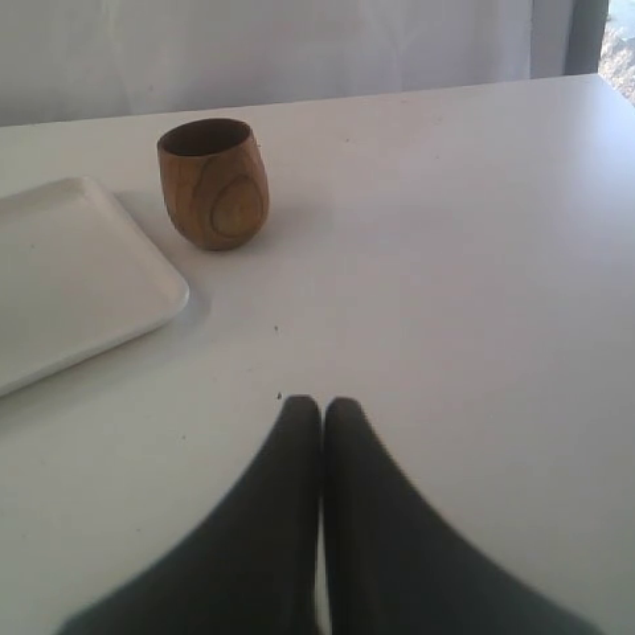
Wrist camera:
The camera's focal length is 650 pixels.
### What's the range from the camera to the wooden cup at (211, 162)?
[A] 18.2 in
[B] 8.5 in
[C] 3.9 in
A

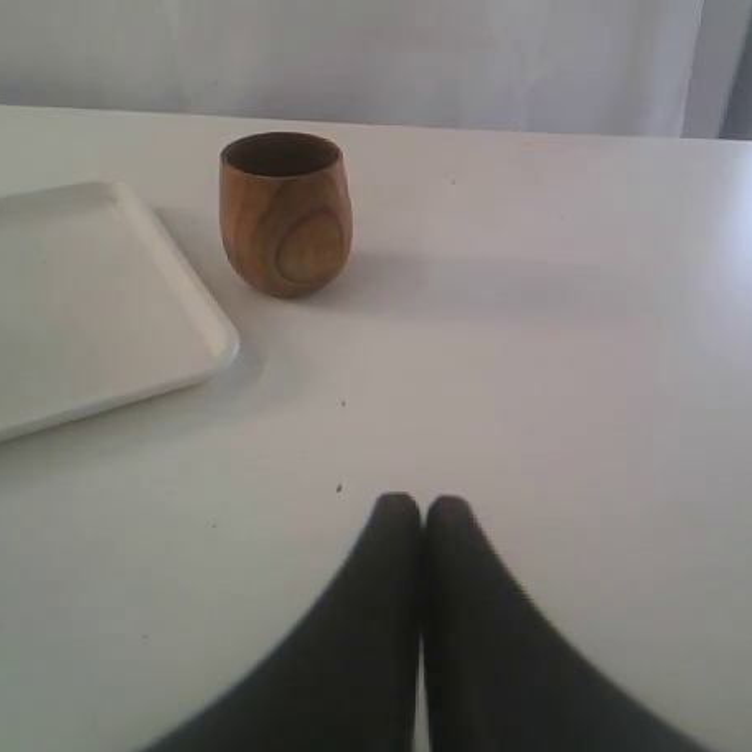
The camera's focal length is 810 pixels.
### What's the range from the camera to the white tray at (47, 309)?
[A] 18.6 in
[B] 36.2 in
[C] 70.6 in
A

